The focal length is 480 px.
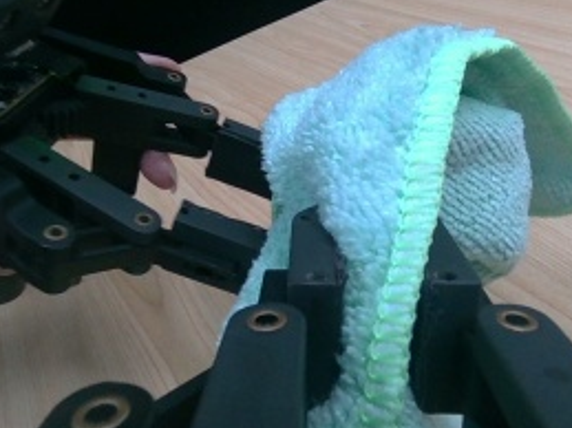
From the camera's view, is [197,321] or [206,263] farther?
[197,321]

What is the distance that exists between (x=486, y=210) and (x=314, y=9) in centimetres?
50.1

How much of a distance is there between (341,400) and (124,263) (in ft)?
0.281

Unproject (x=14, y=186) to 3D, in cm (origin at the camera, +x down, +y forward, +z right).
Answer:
(-0.7, 13.2, -7.2)

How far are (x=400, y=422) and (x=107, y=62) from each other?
16.5 centimetres

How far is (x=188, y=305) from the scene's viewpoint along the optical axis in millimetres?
248

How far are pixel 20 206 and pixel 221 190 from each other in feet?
0.614

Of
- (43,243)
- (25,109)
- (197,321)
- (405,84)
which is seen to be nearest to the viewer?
(405,84)

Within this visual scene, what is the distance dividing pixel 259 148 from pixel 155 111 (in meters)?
0.039

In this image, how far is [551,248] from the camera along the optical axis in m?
0.217

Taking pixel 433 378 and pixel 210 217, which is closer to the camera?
pixel 433 378

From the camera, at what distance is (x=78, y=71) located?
0.567 feet

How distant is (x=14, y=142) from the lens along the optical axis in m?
0.143

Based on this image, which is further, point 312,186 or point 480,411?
point 312,186

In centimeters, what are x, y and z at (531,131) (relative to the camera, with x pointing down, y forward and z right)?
(-2.3, 12.8, 6.8)

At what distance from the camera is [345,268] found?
81 mm

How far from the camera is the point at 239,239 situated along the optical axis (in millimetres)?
142

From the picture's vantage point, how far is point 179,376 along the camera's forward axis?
217 mm

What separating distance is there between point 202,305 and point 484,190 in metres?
0.175

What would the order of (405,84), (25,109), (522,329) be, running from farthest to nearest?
(25,109) > (405,84) > (522,329)

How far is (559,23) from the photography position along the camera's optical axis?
0.385 meters

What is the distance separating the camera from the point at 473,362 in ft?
0.231

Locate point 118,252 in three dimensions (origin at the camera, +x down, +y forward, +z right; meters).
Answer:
(0.011, 0.138, -0.047)
